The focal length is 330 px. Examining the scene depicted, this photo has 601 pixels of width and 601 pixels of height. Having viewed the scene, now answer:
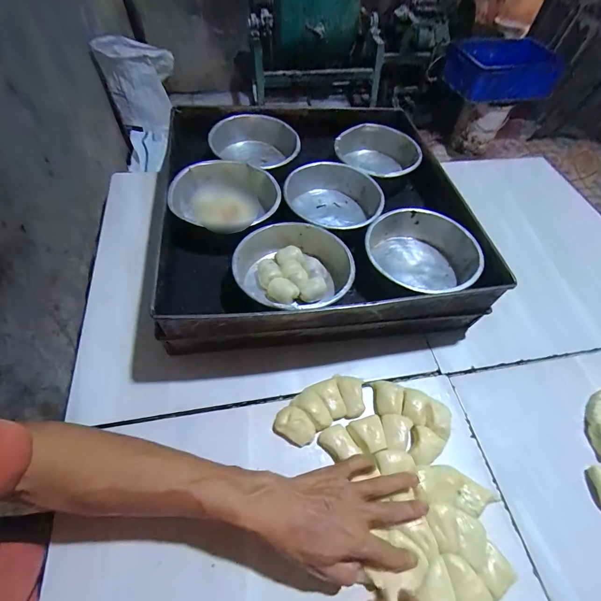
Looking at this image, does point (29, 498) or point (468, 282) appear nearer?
point (29, 498)

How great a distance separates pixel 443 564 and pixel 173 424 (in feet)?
1.101

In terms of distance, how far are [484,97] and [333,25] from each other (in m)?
1.096

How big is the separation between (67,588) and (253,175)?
0.565 metres

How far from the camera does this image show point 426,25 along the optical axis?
7.200ft

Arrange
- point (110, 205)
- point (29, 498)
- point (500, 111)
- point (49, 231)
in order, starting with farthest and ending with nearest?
point (500, 111)
point (49, 231)
point (110, 205)
point (29, 498)

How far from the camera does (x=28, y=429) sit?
0.283 m

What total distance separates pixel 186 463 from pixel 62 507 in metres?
0.104

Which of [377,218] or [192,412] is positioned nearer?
[192,412]

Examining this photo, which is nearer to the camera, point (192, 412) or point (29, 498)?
point (29, 498)

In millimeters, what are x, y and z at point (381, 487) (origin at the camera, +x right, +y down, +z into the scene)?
(85, 196, 350)

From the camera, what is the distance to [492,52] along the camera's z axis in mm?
2099

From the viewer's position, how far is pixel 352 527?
0.313m

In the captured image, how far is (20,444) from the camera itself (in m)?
0.268

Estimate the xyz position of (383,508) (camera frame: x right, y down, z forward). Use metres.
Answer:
(0.086, 0.214, 0.341)

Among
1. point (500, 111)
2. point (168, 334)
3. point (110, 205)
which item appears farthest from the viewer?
point (500, 111)

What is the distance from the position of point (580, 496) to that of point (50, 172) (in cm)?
154.3

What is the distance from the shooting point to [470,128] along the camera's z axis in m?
2.296

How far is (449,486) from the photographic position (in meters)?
0.383

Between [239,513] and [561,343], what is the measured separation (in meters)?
0.622

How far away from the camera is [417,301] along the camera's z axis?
414 mm

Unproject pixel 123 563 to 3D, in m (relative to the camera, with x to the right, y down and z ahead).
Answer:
(-0.187, 0.278, 0.351)

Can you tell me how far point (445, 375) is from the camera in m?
0.482
